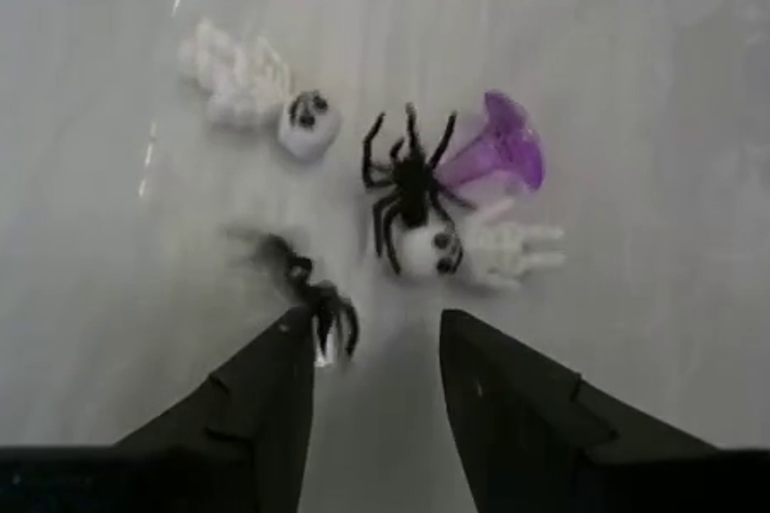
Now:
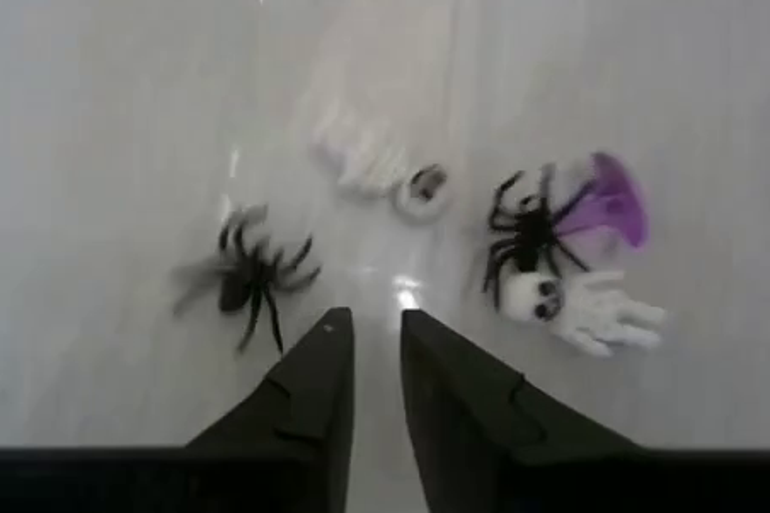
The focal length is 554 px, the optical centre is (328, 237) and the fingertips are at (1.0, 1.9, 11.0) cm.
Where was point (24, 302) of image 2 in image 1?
out of view
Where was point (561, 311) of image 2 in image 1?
[463, 258]
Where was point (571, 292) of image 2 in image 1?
[468, 234]
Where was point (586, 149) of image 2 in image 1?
[481, 90]
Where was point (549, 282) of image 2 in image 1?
[443, 233]
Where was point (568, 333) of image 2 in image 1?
[480, 278]
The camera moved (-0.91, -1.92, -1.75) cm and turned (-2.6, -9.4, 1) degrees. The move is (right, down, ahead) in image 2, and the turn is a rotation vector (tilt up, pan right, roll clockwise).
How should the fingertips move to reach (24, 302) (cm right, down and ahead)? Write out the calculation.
In image 1: out of view, so can't triangulate
Depth: about 12.5 cm
Right of the camera = (x - centre x) * depth / focal length = (24 - 328) * 12.5 / 554 = -6.9 cm
Down from the camera = (y - centre y) * depth / focal length = (302 - 237) * 12.5 / 554 = 1.5 cm
Offset = (right, down, depth) - fingertips = (-6.9, 1.5, 12.5) - (1.0, 1.9, 11.0) = (-7.9, -0.4, 1.5) cm
Between the fingers? no
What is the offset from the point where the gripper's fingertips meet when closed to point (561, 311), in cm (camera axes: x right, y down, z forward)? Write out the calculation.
In image 1: (463, 258)
Lens distortion: small
Without the rotation = (463, 258) rotated by (2.6, 9.4, -1) degrees = (564, 230)
Shift in y = 230 - 311 = -81 px
Pixels from centre = 230 - 237 = -7 px
Depth = (focal length * move down - pixels from centre * move ahead) / shift = (554 * (-1.92) - (-7) * (-1.75)) / (-81) = (-1063.68 - 12.25) / (-81) = -1075.93 / (-81) = 13.3 cm
Right of the camera = (x - centre x) * depth / focal length = (561 - 328) * 13.3 / 554 = 5.6 cm
Down from the camera = (y - centre y) * depth / focal length = (311 - 237) * 13.3 / 554 = 1.8 cm
Offset = (right, down, depth) - fingertips = (5.6, 1.8, 13.3) - (1.0, 1.9, 11.0) = (4.6, -0.1, 2.3) cm
Between the fingers? no
